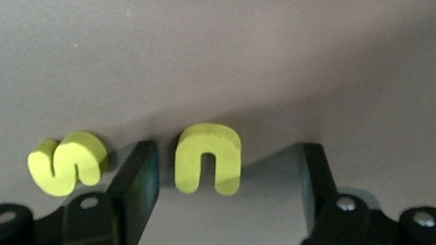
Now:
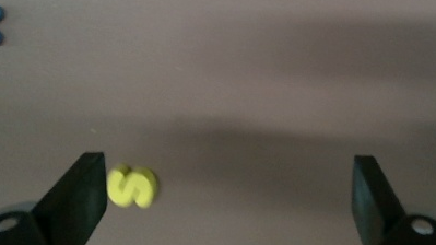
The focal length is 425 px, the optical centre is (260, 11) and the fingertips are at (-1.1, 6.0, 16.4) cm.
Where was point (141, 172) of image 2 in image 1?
[73, 141]
